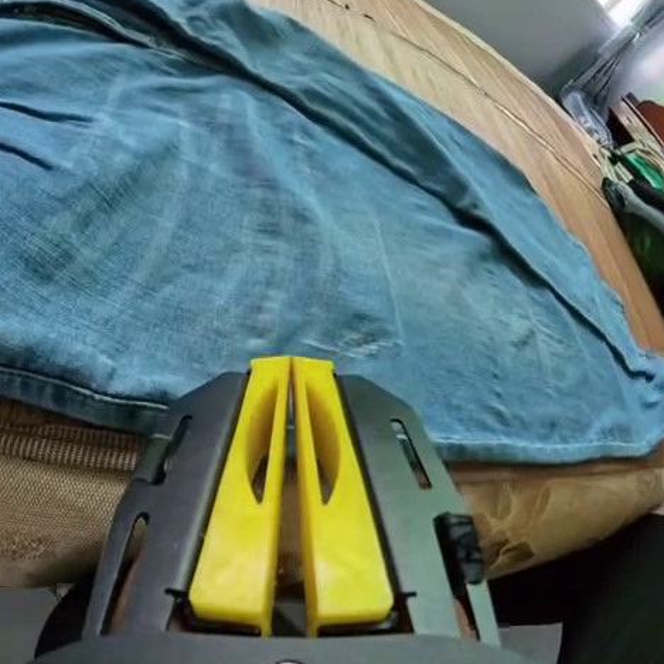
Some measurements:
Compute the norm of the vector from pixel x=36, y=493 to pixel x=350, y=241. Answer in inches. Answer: 9.1 in.
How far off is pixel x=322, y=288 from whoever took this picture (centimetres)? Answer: 23.3 cm.
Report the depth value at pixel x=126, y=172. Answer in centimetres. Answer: 18.9 cm.
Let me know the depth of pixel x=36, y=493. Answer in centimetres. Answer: 12.3 cm.
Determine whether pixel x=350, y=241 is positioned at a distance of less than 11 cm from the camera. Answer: No.
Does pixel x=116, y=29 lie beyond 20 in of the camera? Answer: No.
